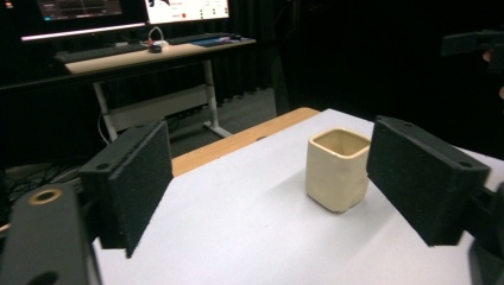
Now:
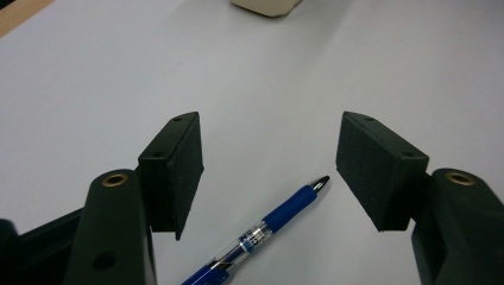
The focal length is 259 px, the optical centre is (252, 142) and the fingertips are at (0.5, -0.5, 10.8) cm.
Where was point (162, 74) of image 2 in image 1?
[253, 230]
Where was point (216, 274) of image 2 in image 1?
out of view
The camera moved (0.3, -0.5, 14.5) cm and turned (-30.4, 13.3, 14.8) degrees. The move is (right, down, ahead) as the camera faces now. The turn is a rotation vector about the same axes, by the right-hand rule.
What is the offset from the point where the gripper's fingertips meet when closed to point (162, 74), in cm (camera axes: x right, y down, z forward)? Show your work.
Match in image 1: (253, 230)
Lens distortion: small
Without the rotation = (253, 230) rotated by (30.4, -13.3, -14.8) degrees = (197, 95)
Parallax in x = 197 - 162 = 35 px
Pixels from centre = 197 - 252 = -55 px
Depth = (focal length · move right - pixels from centre · move ahead) / parallax = (259 · 0.3 - (-55) · 14.5) / 35 = (77.7 - (-797.5)) / 35 = 875.2 / 35 = 25.0 cm
Right of the camera = (x - centre x) · depth / focal length = (162 - 252) · 25.0 / 259 = -8.7 cm
Down from the camera = (y - centre y) · depth / focal length = (74 - 142) · 25.0 / 259 = -6.6 cm
From the fingertips = (right, down, depth) - fingertips = (-8.7, -6.6, 25.0) - (0.5, -0.5, 10.8) = (-9.2, -6.1, 14.2) cm
Would the fingertips close on that exact spot? no
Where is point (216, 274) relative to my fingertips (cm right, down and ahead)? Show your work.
Match in image 1: out of view, so can't triangulate
Depth by eye ≈ 15.2 cm
Right of the camera = (x - centre x) · depth / focal length = (216 - 252) · 15.2 / 259 = -2.1 cm
Down from the camera = (y - centre y) · depth / focal length = (274 - 142) · 15.2 / 259 = 7.7 cm
From the fingertips = (right, down, depth) - fingertips = (-2.1, 7.7, 15.2) - (0.5, -0.5, 10.8) = (-2.6, 8.2, 4.4) cm
Would the fingertips close on that exact spot? no
